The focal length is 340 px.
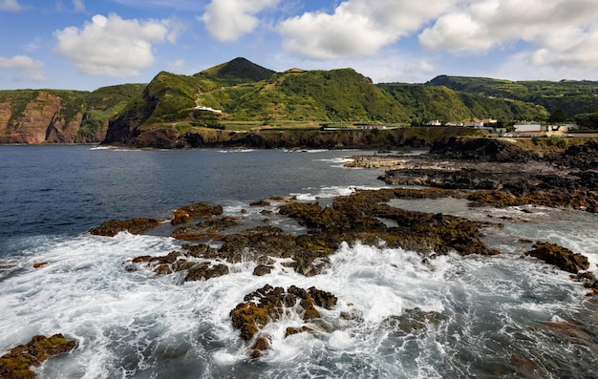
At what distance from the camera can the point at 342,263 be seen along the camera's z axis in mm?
28766

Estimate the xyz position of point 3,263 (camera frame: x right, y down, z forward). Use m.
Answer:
(-24.76, 6.24, 28.81)

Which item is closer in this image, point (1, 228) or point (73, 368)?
point (73, 368)

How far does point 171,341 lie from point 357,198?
3612 cm

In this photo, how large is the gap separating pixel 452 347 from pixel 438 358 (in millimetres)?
1368

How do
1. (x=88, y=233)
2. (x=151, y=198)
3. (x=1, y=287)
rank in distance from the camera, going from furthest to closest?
(x=151, y=198)
(x=88, y=233)
(x=1, y=287)

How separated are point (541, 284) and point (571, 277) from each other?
3313 mm

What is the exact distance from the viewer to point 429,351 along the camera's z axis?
695 inches

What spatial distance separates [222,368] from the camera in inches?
653

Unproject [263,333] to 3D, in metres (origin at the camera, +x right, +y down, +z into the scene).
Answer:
(-2.01, 8.10, 19.31)

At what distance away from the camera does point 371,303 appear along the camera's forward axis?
22312 mm

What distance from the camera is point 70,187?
2628 inches

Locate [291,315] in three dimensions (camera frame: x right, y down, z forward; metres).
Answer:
(-0.44, 7.75, 21.14)

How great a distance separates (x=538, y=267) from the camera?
90.1 feet

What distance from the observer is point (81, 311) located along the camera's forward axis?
21656 millimetres

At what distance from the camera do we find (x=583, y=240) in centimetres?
3319

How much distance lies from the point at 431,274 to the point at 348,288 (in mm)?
7343

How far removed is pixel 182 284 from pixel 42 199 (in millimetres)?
45172

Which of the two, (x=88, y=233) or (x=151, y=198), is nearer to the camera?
(x=88, y=233)

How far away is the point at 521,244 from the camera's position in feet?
106

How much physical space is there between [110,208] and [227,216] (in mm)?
18526

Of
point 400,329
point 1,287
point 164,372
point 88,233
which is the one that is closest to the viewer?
point 164,372
